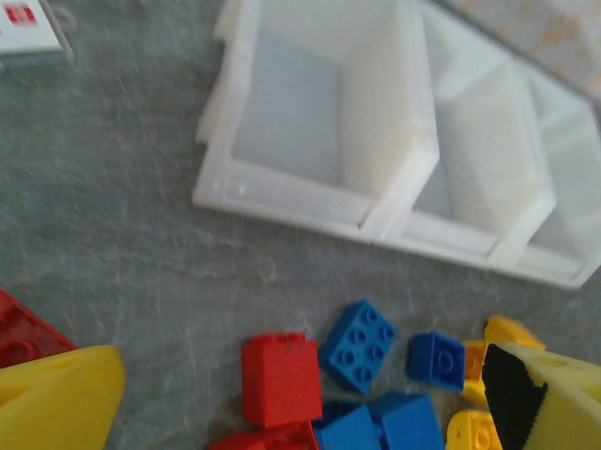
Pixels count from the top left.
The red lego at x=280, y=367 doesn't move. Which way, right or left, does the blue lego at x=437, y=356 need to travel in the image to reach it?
Left

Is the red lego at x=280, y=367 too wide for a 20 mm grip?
Yep

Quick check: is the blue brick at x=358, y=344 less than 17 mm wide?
Nope

